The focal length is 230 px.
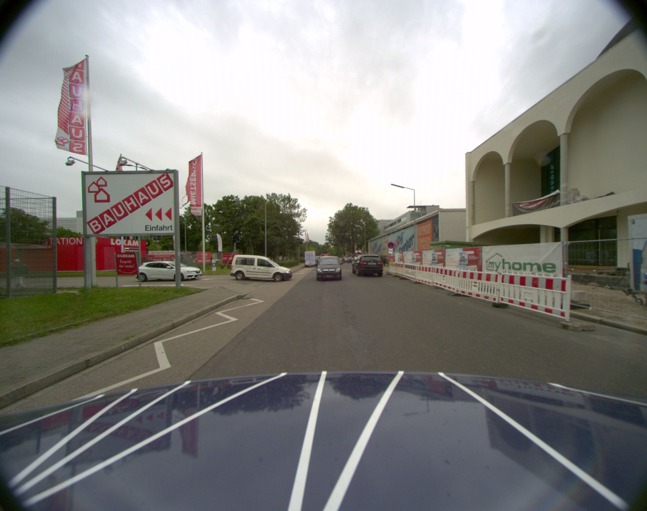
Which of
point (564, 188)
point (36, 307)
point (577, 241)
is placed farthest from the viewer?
point (577, 241)

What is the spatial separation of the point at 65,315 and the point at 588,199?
84.4 ft

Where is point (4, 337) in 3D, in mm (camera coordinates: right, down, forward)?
(-6680, 1668, 4741)

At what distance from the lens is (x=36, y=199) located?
8.88m

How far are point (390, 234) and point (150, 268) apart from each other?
153 feet

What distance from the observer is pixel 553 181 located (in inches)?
853

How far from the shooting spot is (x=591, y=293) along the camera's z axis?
9565mm

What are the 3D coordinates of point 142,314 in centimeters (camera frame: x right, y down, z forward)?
(-574, 176, 715)

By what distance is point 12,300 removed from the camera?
816 cm

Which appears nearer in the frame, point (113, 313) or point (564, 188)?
point (113, 313)

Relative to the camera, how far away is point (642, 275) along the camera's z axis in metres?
6.01

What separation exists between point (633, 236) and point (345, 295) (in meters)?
8.57

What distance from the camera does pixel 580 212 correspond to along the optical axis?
12.8m

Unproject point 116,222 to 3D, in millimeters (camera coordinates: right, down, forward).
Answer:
(-9346, -1602, 10200)

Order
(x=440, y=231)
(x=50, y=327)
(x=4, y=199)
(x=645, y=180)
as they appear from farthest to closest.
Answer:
(x=440, y=231) → (x=645, y=180) → (x=4, y=199) → (x=50, y=327)

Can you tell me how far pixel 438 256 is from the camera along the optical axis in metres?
14.5

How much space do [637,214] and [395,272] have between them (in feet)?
41.2

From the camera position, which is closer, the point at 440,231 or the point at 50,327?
the point at 50,327

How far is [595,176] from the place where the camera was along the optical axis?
13680 mm

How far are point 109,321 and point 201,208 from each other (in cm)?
1831

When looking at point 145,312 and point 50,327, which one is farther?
point 145,312

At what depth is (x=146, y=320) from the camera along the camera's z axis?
6.48 m

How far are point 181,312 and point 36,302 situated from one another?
5236 mm
